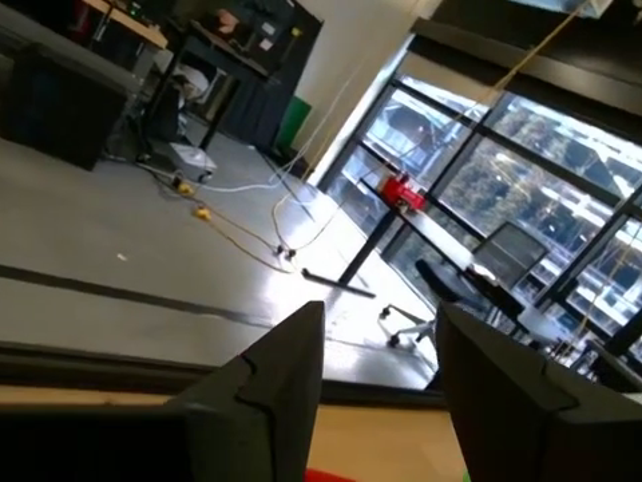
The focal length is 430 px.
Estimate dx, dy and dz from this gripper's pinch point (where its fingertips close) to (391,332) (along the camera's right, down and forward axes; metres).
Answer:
(0.493, 0.640, 2.990)

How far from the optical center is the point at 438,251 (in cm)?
231.5

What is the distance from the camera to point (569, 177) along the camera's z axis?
3.48m

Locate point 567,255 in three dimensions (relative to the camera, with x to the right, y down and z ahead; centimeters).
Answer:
(198.1, 11.3, 337.9)

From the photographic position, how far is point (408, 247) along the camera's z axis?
407.9cm

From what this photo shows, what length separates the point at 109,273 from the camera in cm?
187.5

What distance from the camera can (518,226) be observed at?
3.11 metres

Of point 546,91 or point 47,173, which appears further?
point 546,91

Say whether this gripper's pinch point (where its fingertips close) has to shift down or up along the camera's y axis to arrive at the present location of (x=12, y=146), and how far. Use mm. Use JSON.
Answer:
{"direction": "up", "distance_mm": 509}

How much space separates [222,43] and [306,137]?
2125mm

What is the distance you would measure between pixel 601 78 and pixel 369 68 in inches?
97.02

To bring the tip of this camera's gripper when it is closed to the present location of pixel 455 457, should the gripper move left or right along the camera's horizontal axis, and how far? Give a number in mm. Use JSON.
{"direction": "right", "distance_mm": 152}

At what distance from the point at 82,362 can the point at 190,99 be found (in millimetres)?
3347

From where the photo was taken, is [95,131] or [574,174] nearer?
[95,131]

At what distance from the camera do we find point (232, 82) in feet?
11.94

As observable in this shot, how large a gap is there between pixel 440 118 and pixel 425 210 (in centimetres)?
101.2

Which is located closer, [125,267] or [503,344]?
[503,344]

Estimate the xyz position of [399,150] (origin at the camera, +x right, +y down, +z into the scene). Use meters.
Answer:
(0.865, -0.996, 4.759)

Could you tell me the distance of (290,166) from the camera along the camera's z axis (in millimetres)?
5277

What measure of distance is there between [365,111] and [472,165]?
1.61 metres

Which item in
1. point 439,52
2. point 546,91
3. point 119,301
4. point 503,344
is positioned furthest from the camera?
point 439,52

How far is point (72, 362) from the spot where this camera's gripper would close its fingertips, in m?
0.29

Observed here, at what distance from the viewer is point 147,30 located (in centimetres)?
246.4

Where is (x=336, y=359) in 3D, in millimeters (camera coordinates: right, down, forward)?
(86, 651, 2372)

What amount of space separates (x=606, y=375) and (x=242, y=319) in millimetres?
1585

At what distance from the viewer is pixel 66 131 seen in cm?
241.1

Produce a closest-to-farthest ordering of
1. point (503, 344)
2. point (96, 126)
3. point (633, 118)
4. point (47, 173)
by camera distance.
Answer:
point (503, 344), point (47, 173), point (96, 126), point (633, 118)
